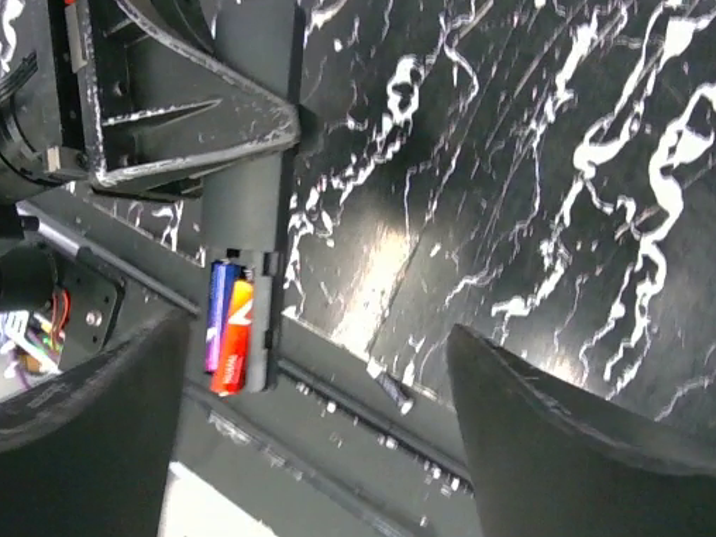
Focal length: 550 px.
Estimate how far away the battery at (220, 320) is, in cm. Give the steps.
Actual size ≈ 4.1 cm
Opposite edges: (216, 367), (227, 262)
Apparent size = √((227 − 216)² + (367 − 262)²) = 106 px
Depth = focal length × actual size ÷ apparent size = 550 × 4.1 ÷ 106 = 21.3 cm
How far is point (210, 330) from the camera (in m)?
0.22
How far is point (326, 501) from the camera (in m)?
0.41
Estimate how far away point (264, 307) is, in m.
0.21
